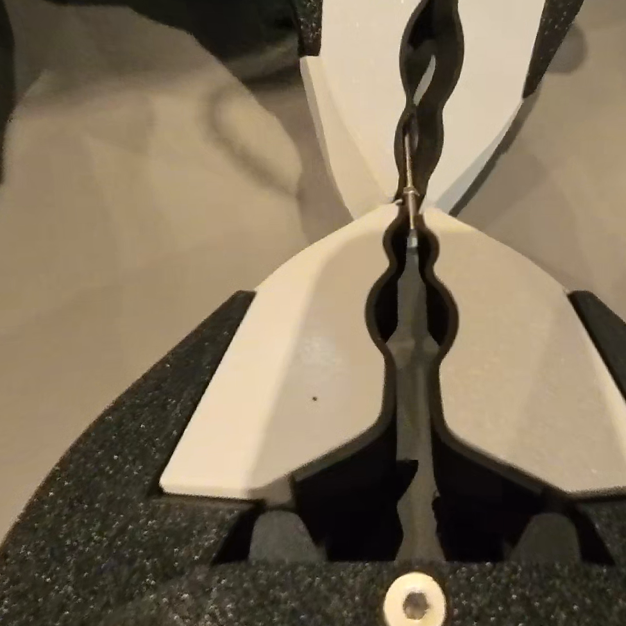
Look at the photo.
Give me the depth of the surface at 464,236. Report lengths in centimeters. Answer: ~10.5 cm
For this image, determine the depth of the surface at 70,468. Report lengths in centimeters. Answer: ~7.5 cm
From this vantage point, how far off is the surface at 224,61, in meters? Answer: ~0.206 m
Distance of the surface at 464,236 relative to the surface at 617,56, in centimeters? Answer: ~18.0 cm
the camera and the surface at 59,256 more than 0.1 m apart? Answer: yes
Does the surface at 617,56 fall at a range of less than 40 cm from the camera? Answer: yes
